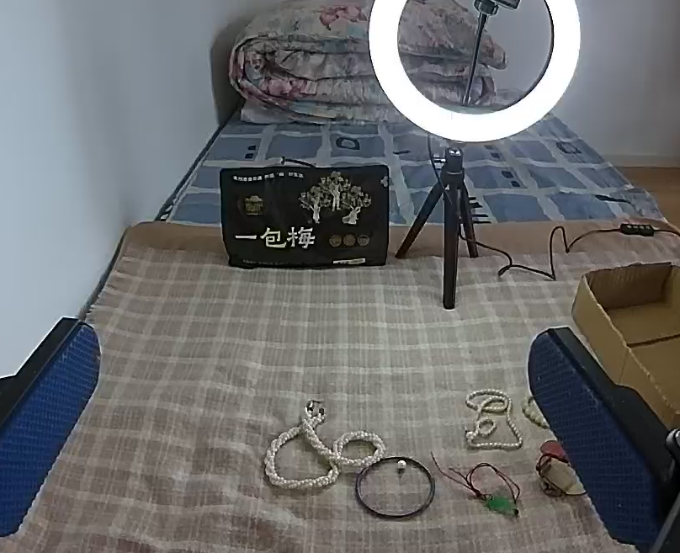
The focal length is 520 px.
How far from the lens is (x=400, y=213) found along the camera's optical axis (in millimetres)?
923

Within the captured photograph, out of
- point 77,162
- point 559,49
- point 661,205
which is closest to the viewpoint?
point 559,49

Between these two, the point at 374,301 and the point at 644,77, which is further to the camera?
the point at 644,77

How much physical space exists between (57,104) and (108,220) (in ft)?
0.714

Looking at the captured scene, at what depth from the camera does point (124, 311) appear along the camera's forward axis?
0.638m

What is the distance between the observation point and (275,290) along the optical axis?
0.697 m

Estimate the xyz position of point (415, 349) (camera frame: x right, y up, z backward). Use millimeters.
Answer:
(88, -87, -604)

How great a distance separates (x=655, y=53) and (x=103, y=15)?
6.445 feet

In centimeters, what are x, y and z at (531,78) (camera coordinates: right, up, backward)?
(72.4, 70.5, -173.4)

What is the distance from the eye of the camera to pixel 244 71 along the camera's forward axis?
48.69 inches

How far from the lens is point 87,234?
65.4cm

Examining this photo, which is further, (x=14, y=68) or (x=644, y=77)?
(x=644, y=77)

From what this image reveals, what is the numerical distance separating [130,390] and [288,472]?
0.196 meters

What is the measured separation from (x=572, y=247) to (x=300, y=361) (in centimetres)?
48.4

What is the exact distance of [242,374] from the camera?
22.10 inches

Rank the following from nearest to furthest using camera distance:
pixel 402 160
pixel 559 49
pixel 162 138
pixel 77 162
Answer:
pixel 559 49
pixel 77 162
pixel 162 138
pixel 402 160

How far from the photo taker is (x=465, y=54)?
3.934ft

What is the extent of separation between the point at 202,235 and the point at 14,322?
1.186 ft

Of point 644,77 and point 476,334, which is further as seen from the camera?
point 644,77

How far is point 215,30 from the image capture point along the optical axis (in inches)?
48.94

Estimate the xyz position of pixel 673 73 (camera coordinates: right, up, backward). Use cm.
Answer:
(138.8, 75.0, -168.5)

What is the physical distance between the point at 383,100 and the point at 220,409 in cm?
103.6

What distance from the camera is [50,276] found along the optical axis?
0.560m
